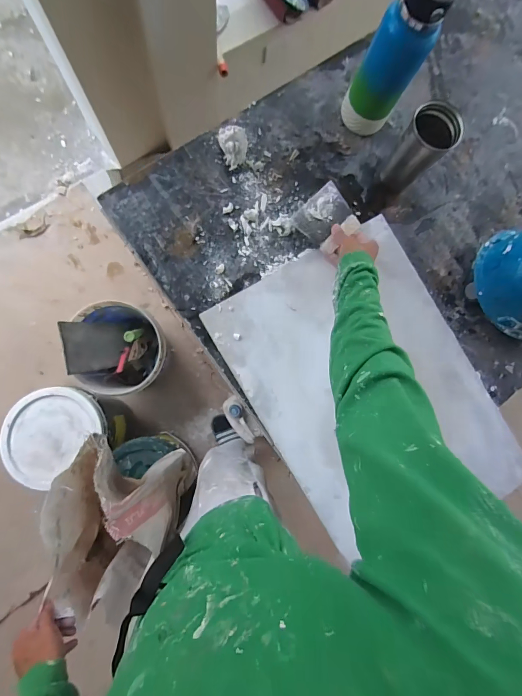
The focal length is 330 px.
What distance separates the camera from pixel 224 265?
0.623 meters

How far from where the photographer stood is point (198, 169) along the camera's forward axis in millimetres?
632

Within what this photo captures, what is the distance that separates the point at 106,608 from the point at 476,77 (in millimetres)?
1276

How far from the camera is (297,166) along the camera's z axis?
2.148 ft

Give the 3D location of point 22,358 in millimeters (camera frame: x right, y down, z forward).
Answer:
(-927, 41, 1290)

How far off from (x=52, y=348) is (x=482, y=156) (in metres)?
1.464

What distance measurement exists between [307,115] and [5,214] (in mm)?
1363

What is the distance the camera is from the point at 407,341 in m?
0.671

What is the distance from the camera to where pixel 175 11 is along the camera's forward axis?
908mm

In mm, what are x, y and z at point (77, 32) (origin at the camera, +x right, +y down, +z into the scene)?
(-466, -800, 844)

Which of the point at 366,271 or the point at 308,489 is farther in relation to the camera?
the point at 308,489

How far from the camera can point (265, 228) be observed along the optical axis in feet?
2.091

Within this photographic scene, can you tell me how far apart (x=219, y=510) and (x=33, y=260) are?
1277 mm

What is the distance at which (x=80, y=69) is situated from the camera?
36.46 inches

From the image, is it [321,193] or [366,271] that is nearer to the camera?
[366,271]

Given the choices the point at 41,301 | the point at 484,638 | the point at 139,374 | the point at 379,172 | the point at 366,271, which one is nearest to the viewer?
the point at 484,638

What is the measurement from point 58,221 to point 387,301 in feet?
4.360

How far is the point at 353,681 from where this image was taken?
18.9cm

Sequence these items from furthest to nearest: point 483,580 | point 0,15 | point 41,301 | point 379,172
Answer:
point 0,15 → point 41,301 → point 379,172 → point 483,580

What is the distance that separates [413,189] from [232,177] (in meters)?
0.372

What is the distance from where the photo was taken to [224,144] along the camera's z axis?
1.963 feet

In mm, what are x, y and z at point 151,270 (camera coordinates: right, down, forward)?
(-199, -142, 605)

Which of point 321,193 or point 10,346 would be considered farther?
point 10,346
